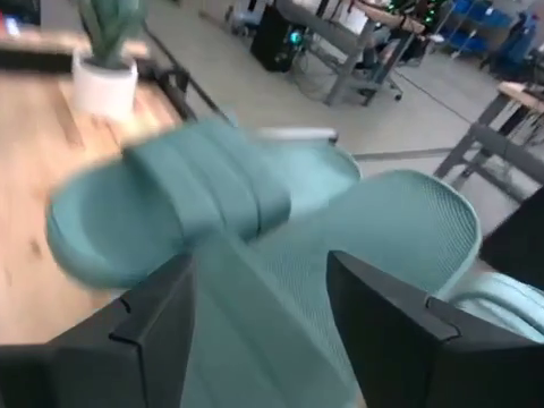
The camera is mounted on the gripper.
Distance between pixel <458, 271> and pixel <518, 99> please
[A] 2.80 m [B] 1.97 m
Answer: [A] 2.80 m
Distance between pixel <499, 239> and pixel <265, 70> please
[A] 2.36 m [B] 4.97 m
Answer: [A] 2.36 m
Distance between pixel <152, 307> and pixel <283, 317> please
[A] 0.10 m [B] 0.18 m
Answer: [A] 0.10 m
what is distance of pixel <458, 271> to the camera
[A] 0.14 m [B] 0.21 m [C] 0.09 m
Answer: [B] 0.21 m
what is distance of pixel <518, 99> to the camera
[A] 4.07 m [B] 2.49 m [C] 1.52 m [D] 0.93 m
Answer: [B] 2.49 m
How far into the scene is pixel <499, 239>, counting from the camera?
[A] 1.30 m [B] 2.32 m
Answer: [B] 2.32 m
camera to pixel <265, 70> distance pls
[A] 3.51 m [B] 5.88 m
Answer: [A] 3.51 m
Need to know how much deeper pixel <32, 34> is than pixel <152, 307>.
[A] 0.32 m [B] 0.58 m
Answer: [B] 0.58 m
